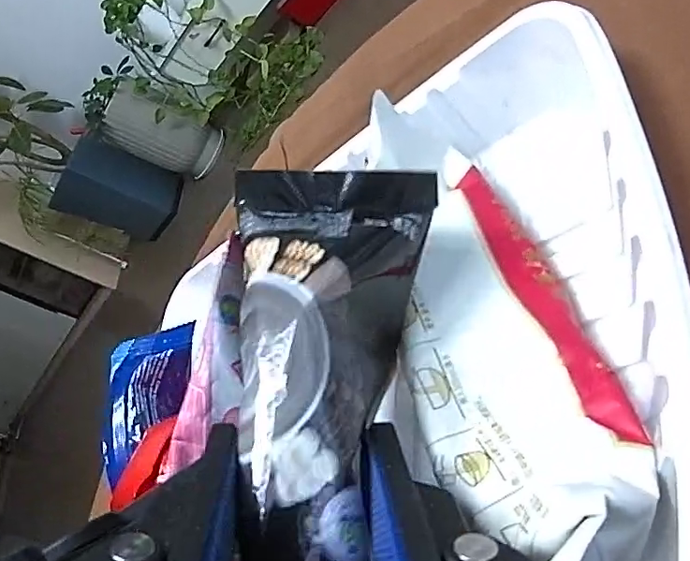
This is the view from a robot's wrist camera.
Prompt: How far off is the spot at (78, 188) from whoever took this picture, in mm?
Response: It's roughly 2192 mm from the lens.

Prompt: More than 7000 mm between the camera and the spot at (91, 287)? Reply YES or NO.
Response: NO.

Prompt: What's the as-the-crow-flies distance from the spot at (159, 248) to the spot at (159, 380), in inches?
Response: About 92.0 in.

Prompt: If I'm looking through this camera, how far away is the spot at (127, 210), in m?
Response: 2.328 m or so.

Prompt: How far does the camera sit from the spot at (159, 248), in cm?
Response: Somewhere near 241.6 cm.

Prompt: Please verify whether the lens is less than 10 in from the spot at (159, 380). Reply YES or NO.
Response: YES.

